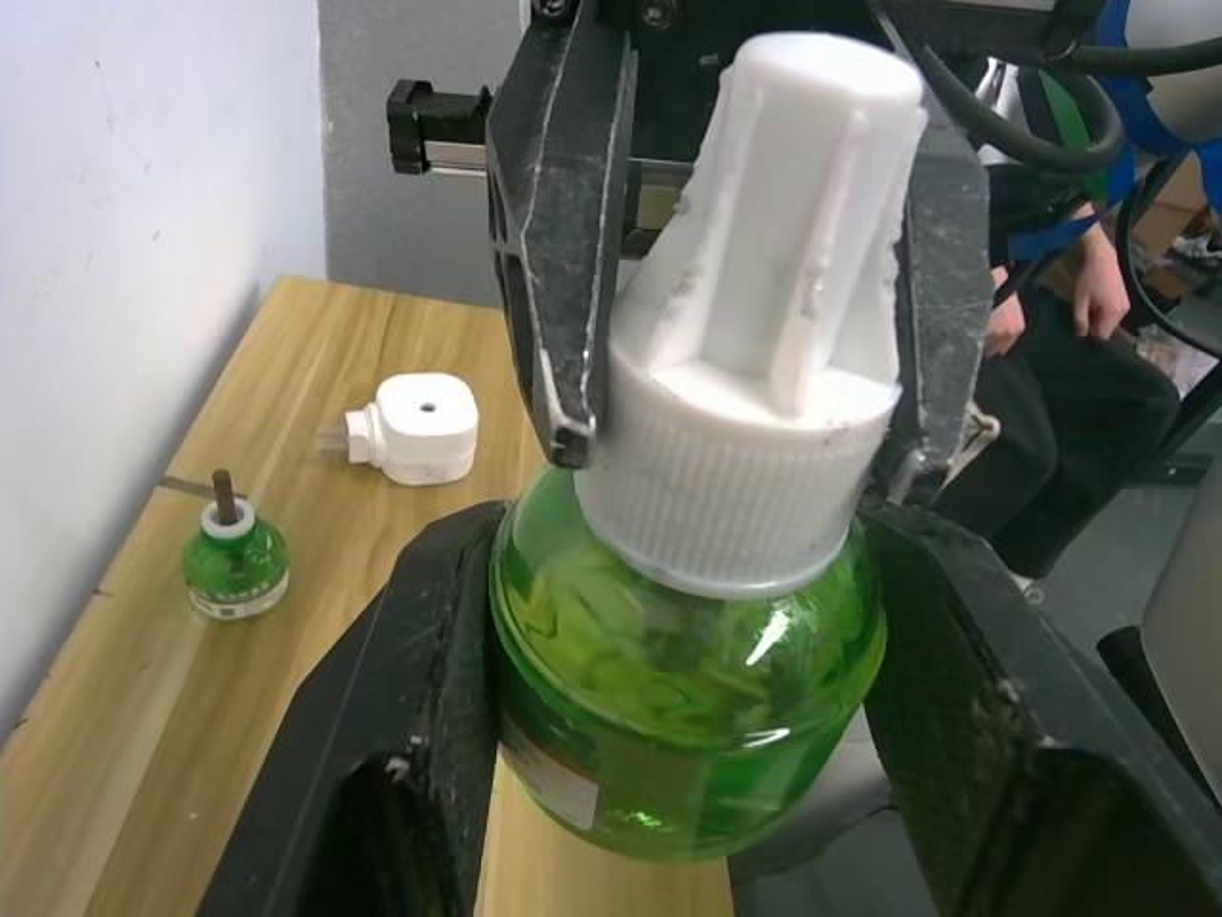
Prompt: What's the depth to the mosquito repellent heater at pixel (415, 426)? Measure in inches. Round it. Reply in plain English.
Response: Relative to the camera, the mosquito repellent heater at pixel (415, 426) sits at a depth of 16 in.

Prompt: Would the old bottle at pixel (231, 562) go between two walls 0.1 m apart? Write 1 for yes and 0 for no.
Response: 1

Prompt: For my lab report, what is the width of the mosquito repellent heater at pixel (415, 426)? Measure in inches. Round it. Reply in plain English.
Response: From the image, the width of the mosquito repellent heater at pixel (415, 426) is estimated at 3 in.

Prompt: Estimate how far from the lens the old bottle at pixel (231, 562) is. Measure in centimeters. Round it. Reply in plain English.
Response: Seen from the camera, the old bottle at pixel (231, 562) lies at a depth of 32 cm.

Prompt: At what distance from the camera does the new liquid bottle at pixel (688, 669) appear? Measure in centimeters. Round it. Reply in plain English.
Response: The depth of the new liquid bottle at pixel (688, 669) is 7 cm.

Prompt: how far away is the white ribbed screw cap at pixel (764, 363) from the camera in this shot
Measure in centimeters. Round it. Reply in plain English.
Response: Measured from the camera, the white ribbed screw cap at pixel (764, 363) is 6 cm away.

